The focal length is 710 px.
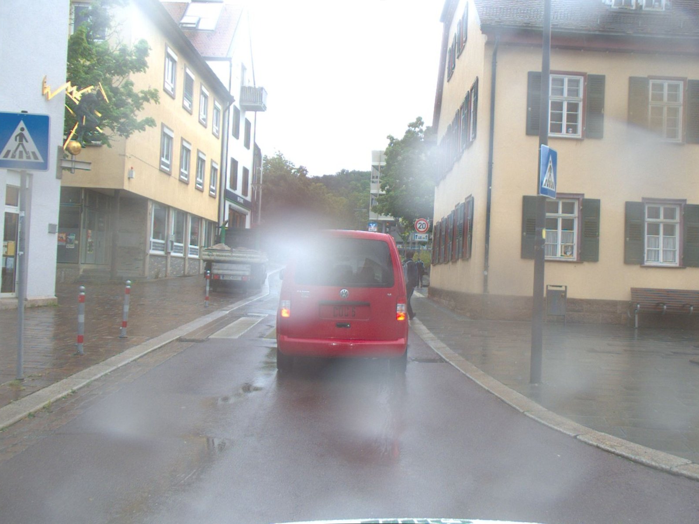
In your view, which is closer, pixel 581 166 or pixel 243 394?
pixel 243 394

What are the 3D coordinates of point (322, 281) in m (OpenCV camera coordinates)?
(-0.33, 0.23, 8.63)

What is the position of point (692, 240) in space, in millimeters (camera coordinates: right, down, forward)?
(8825, -527, 17776)

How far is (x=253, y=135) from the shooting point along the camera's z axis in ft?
164

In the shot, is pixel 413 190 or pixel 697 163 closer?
pixel 697 163

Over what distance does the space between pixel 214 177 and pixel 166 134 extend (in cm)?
970

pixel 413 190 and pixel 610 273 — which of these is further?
pixel 413 190

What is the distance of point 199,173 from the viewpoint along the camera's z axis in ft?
122

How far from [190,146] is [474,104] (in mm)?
18394

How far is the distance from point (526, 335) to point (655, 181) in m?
5.10

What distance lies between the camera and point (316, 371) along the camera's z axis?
872cm

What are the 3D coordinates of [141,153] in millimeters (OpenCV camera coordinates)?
(-8102, -4025, 27884)

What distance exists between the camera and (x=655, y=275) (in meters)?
17.8

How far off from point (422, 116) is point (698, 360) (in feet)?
87.0

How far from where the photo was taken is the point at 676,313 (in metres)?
17.7

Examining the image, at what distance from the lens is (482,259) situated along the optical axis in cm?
1793

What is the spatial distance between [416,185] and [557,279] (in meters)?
18.0

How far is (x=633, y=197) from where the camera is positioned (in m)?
17.8

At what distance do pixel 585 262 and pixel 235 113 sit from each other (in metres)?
30.6

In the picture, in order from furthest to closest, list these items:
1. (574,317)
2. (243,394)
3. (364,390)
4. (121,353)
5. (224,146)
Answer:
(224,146) → (574,317) → (121,353) → (364,390) → (243,394)

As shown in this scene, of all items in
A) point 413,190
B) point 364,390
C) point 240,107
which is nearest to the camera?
point 364,390

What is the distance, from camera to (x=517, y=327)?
17844mm

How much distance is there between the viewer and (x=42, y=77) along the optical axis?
15793 millimetres
